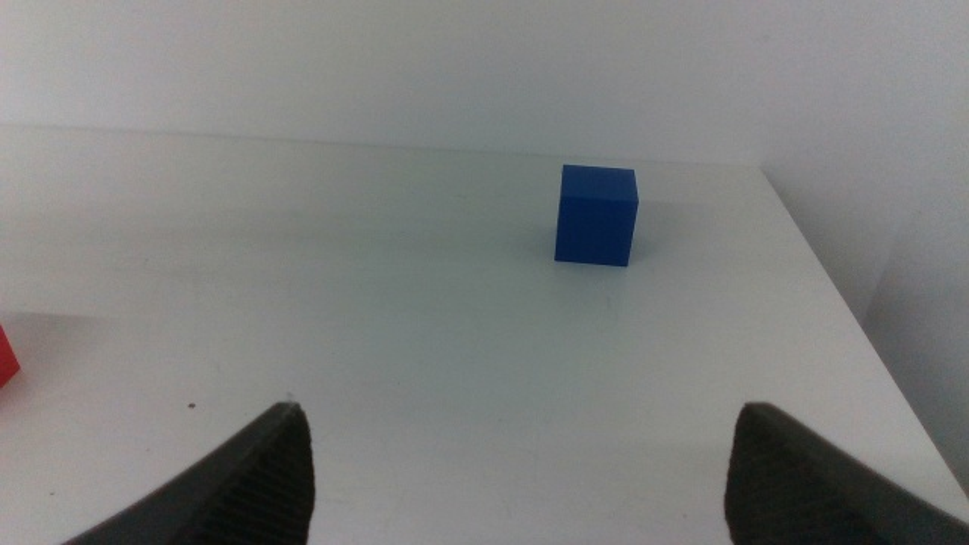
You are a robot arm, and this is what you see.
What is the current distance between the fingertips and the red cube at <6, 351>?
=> 34.3 centimeters away.
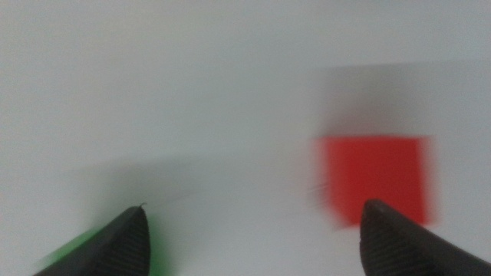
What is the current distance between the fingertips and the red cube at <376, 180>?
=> 9.2 centimeters away.
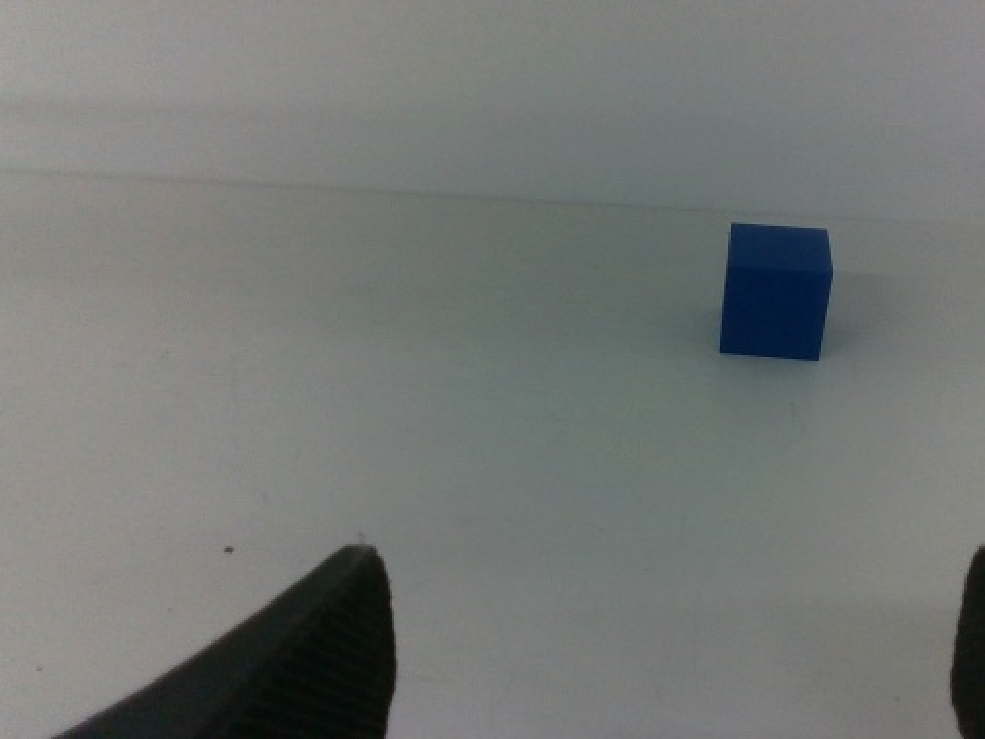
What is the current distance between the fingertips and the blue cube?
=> 34.2 centimeters away.
